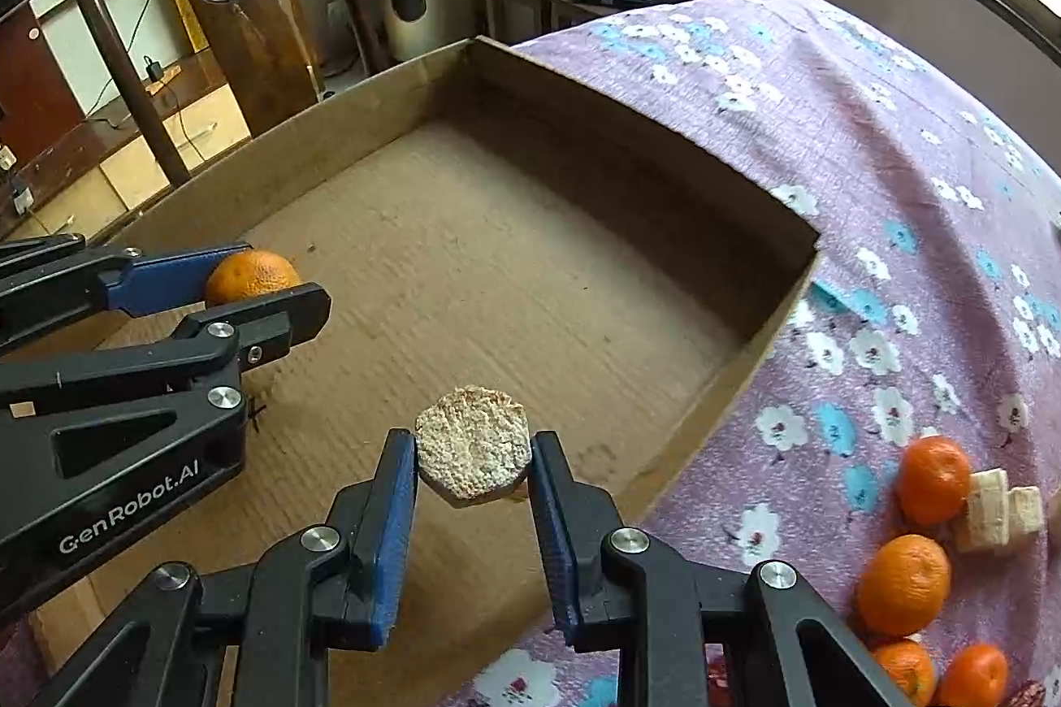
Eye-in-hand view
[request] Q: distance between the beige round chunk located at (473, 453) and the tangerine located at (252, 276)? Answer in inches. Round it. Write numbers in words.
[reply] Three inches
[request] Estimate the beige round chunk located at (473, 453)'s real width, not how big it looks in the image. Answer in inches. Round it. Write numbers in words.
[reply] One inch
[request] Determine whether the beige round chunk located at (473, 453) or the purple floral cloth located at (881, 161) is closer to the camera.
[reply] The beige round chunk
